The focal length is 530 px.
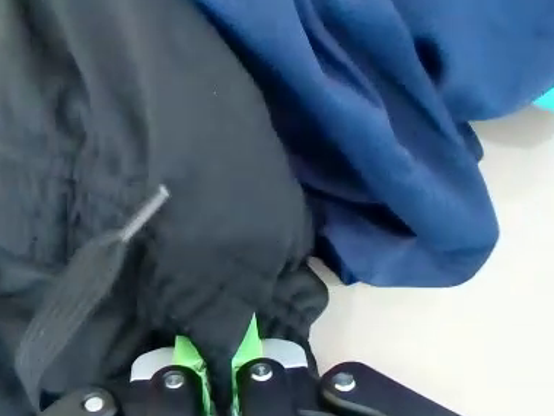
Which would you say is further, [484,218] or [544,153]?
[544,153]

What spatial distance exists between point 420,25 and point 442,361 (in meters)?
0.181

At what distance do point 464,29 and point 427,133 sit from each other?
3.7 centimetres

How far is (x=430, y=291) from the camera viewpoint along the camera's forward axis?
0.860ft

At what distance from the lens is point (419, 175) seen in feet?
0.483

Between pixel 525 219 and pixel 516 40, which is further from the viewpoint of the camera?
pixel 525 219

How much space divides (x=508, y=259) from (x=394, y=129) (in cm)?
15.8

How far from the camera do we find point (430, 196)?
5.88 inches

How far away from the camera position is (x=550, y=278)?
0.874 ft

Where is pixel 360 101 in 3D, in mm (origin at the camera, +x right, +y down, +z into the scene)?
(22, -28, 137)

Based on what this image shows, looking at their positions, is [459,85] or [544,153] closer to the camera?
[459,85]

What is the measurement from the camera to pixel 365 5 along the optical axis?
135 mm

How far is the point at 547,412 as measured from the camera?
267 millimetres

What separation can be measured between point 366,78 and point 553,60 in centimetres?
8.5

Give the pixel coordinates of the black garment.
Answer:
[99,200]

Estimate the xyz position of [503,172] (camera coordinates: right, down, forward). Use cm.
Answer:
(12.1, -1.7, 26.4)

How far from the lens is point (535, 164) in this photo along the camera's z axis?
26.5 centimetres

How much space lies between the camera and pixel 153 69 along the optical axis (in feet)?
0.389
